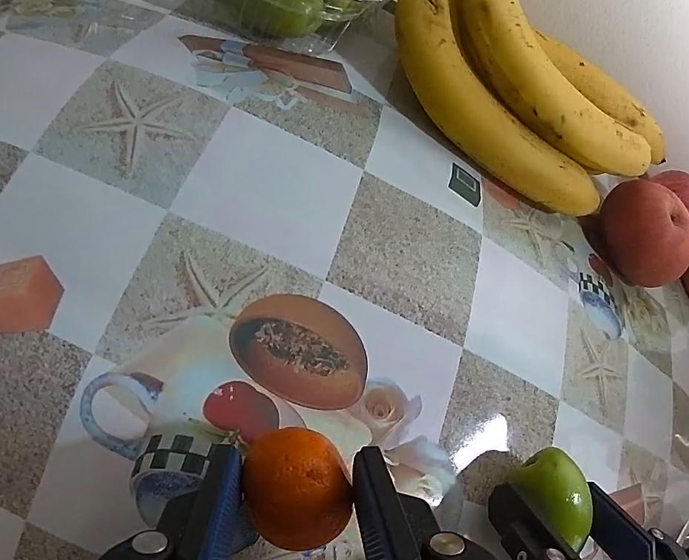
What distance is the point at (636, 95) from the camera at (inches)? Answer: 11.6 inches
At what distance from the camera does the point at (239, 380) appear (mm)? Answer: 148 millimetres
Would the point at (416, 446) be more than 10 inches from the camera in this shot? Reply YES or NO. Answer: NO
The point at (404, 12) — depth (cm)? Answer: 21.4 centimetres
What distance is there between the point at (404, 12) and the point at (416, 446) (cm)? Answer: 21.4 centimetres
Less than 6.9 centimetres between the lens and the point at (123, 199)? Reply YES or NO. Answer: NO
